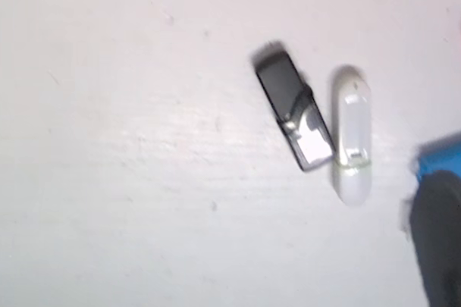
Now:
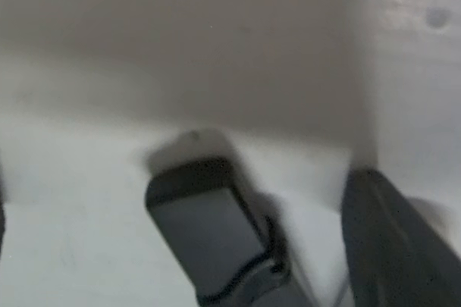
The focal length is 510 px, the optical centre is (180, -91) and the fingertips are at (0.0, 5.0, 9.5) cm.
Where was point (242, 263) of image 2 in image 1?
[294, 99]
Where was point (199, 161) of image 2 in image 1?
[275, 54]
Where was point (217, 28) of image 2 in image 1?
out of view
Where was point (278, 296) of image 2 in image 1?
[310, 117]
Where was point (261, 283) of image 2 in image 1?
[306, 109]
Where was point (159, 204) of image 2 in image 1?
[260, 71]
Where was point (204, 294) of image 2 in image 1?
[280, 118]
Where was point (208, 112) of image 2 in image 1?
[277, 34]
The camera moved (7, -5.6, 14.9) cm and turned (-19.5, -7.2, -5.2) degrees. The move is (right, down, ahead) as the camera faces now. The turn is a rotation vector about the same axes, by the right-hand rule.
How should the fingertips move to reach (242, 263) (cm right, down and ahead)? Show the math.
Match in image 1: (294, 99)
Lens distortion: small
Without the rotation = (294, 99) rotated by (19.5, 7.2, 5.2) degrees = (344, -68)
Shift in y = -68 - 263 = -331 px
Pixels from centre = -68 - (-91) = 23 px
Depth = (focal length * move down - pixels from centre * move ahead) / shift = (510 * (-5.6) - 23 * 14.9) / (-331) = (-2856 - 342.7) / (-331) = -3198.7 / (-331) = 9.7 cm
Right of the camera ~ 1.2 cm
Down from the camera ~ 6.3 cm
Offset = (right, down, depth) - fingertips = (1.2, 6.3, 9.7) - (0.0, 5.0, 9.5) = (1.2, 1.3, 0.2) cm
Between the fingers? maybe
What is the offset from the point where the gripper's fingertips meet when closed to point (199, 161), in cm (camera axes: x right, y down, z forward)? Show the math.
Match in image 1: (275, 54)
Lens distortion: small
Without the rotation = (275, 54) rotated by (19.5, 7.2, 5.2) degrees = (333, -111)
Shift in y = -111 - 161 = -272 px
Pixels from centre = -111 - (-91) = -20 px
Depth = (focal length * move down - pixels from centre * move ahead) / shift = (510 * (-5.6) - (-20) * 14.9) / (-272) = (-2856 - (-298)) / (-272) = -2558 / (-272) = 9.4 cm
Right of the camera ~ 0.4 cm
Down from the camera ~ 4.4 cm
Offset = (right, down, depth) - fingertips = (0.4, 4.4, 9.4) - (0.0, 5.0, 9.5) = (0.4, -0.6, -0.1) cm
Between the fingers? yes
